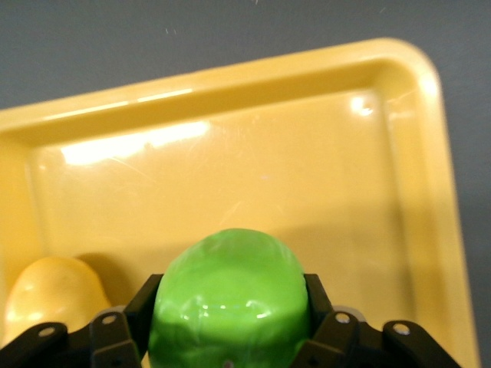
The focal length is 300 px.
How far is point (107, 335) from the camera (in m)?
0.103
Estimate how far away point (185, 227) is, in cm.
23.2
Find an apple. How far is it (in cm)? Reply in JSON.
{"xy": [231, 300], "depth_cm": 11.8}
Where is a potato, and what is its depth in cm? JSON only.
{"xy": [54, 300], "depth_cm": 18.4}
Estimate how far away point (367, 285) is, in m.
0.227
